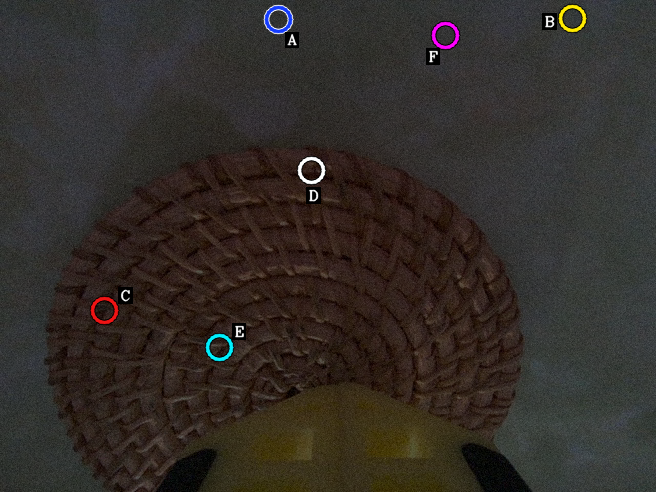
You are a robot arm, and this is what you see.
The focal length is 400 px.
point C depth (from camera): 8.0 cm
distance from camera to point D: 7.5 cm
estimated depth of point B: 7.3 cm
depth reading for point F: 7.3 cm
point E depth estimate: 8.5 cm
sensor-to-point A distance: 7.0 cm
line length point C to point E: 2.4 cm
